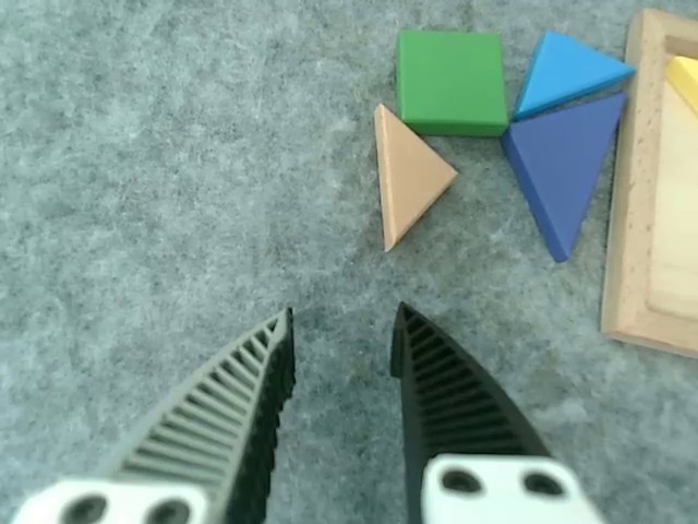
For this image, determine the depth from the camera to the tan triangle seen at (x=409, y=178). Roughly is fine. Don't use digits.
Fifteen centimetres
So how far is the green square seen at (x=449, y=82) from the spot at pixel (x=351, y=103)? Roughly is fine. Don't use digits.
Three centimetres
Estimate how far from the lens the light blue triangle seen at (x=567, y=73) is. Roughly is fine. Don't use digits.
Seventeen centimetres
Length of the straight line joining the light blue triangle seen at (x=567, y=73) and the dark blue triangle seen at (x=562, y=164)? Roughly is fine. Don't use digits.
Three centimetres
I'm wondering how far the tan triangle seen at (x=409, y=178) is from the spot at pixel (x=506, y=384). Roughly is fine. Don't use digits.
Seven centimetres
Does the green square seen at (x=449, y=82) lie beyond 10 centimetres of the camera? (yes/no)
Yes
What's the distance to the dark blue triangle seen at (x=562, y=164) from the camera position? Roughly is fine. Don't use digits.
Sixteen centimetres
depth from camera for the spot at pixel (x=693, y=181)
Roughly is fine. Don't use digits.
Seventeen centimetres
